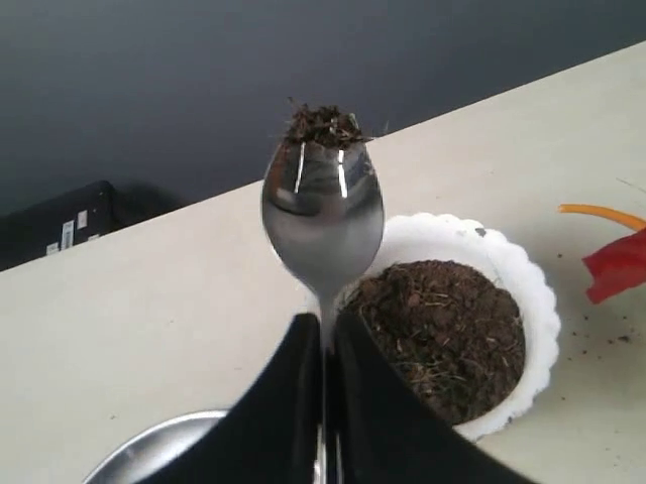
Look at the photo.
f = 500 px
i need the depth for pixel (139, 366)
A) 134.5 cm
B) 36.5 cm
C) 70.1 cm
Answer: B
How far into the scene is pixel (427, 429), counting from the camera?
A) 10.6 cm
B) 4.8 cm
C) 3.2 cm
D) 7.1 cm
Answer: D
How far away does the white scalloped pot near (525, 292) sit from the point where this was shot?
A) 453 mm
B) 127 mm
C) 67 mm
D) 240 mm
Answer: D
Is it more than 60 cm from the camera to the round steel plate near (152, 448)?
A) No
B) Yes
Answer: A
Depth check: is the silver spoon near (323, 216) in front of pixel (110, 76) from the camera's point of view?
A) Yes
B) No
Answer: A
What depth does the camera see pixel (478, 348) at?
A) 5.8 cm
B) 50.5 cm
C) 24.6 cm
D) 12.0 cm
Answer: C
